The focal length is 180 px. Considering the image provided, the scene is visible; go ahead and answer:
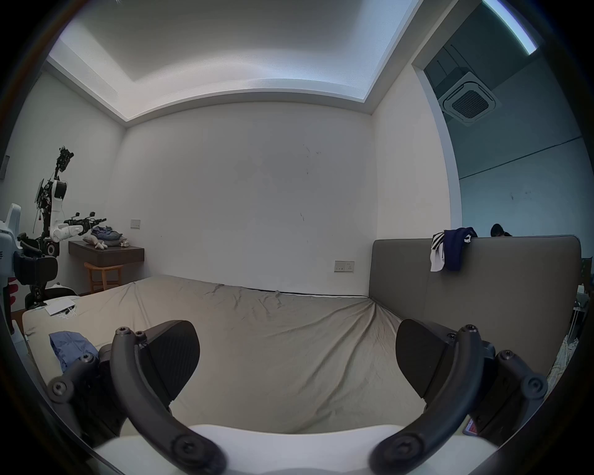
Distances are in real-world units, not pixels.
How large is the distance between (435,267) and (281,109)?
1826 millimetres

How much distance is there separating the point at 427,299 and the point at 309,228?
102.4 centimetres

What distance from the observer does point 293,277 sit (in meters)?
1.450

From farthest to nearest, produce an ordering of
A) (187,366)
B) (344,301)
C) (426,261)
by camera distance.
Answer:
(344,301), (426,261), (187,366)

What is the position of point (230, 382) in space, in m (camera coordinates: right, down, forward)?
(-0.202, 0.443, 0.392)

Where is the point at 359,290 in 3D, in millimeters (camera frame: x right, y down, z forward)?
(557, 475, 1472)

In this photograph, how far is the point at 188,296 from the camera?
3.343 feet

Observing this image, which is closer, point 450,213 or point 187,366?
point 187,366

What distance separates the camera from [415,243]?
85.4cm

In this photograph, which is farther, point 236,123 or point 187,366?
point 236,123

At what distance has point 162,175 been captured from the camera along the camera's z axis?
55.01 inches

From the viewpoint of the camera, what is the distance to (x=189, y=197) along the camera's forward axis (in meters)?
1.414

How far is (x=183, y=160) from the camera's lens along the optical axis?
141.1 cm

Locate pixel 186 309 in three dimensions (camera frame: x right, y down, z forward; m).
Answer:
(-0.640, 0.414, 0.834)

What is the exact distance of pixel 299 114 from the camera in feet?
4.806

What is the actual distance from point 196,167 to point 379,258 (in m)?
1.826

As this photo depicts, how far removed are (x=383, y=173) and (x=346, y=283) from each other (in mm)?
1026

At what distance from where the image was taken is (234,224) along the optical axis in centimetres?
143.3

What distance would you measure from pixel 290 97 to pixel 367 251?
5.515 ft

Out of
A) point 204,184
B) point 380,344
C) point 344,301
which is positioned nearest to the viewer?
point 380,344

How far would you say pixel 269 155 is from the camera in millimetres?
1451

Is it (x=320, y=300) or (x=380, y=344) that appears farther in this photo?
(x=320, y=300)

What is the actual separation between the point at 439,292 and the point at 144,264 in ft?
7.855
